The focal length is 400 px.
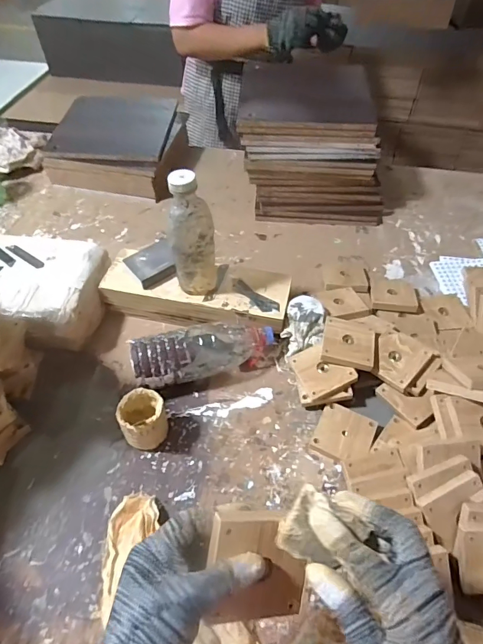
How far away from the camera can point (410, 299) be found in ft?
2.53

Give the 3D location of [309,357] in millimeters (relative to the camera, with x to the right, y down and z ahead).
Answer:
(112, 58, 666)

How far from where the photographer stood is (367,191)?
91.1cm

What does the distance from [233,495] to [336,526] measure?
0.30m

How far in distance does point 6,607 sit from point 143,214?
2.548 ft

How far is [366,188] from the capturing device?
90.7cm

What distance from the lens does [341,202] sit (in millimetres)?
933

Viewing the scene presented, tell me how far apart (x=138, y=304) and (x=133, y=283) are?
0.04 meters

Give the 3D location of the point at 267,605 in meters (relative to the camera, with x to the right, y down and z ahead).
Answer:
(0.021, 0.229, 0.325)

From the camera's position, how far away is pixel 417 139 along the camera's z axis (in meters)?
1.89

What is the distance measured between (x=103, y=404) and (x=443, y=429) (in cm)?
52.6

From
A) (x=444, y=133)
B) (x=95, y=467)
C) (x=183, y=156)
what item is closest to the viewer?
(x=95, y=467)

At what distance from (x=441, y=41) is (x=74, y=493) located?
2.03 m

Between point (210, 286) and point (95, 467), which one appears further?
point (210, 286)

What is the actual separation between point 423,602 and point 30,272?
720 mm

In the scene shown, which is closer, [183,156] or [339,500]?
[339,500]

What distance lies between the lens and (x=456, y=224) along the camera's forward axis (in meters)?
0.98

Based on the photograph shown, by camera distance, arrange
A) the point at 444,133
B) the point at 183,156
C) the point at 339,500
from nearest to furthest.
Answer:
the point at 339,500 < the point at 183,156 < the point at 444,133

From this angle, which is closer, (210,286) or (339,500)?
(339,500)

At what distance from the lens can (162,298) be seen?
0.72m

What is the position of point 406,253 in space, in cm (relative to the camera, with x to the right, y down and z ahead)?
(36.9, -15.4, 90.0)

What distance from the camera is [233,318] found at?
2.310ft

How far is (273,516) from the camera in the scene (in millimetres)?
326
